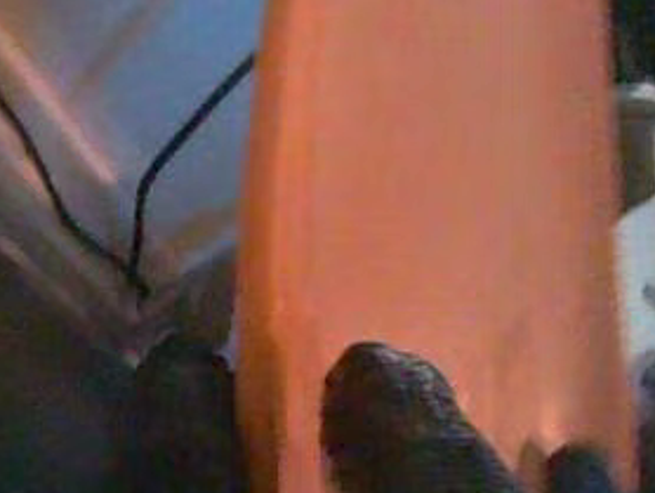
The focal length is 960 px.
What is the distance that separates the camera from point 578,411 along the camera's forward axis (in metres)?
0.281

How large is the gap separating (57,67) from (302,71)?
436mm

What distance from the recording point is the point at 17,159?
50.0cm

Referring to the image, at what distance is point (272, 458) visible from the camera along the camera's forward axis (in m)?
0.081

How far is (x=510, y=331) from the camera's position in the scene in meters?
0.226

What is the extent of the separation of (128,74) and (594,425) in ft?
1.071

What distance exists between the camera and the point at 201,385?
0.083m

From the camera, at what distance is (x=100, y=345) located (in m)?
0.497

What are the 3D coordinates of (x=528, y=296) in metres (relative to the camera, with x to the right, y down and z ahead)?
(0.047, 0.013, 0.236)

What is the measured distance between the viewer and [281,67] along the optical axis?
92 mm

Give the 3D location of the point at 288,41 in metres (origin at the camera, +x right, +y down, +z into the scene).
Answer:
(-0.004, -0.019, 0.092)

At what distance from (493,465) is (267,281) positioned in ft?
0.085

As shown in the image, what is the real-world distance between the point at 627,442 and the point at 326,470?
0.826 ft

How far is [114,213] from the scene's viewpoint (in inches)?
22.10

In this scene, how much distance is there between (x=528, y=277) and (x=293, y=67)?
0.505 feet

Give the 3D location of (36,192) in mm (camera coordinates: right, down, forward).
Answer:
(-161, -29, 513)

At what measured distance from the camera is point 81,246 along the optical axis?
1.781 ft
